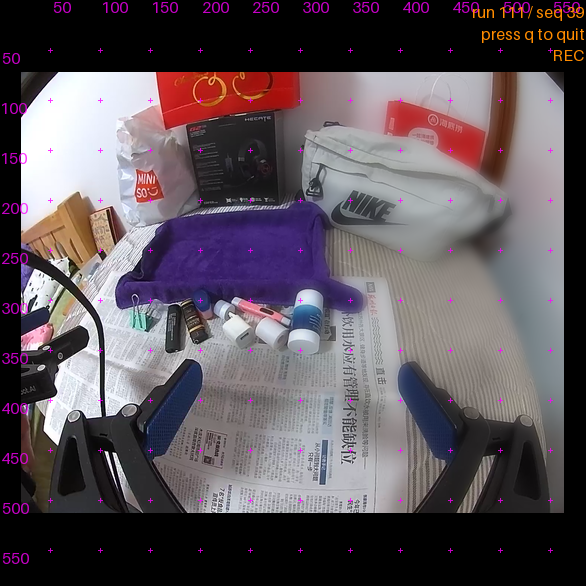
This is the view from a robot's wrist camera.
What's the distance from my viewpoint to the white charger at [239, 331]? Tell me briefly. Estimated at 26.2 cm.
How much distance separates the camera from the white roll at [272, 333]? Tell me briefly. It's about 25.8 cm away.
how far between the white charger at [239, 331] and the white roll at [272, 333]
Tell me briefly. roughly 3.9 cm
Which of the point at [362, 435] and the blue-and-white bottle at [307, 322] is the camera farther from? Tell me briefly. I'd go with the blue-and-white bottle at [307, 322].
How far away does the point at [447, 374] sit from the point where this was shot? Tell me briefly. It's roughly 22.6 cm from the lens.
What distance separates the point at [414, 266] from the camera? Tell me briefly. About 36.7 cm from the camera.
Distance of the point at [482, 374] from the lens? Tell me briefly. Roughly 21.7 cm.
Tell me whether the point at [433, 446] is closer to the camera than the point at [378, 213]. yes
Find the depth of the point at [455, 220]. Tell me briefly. I'd estimate 29.3 cm.
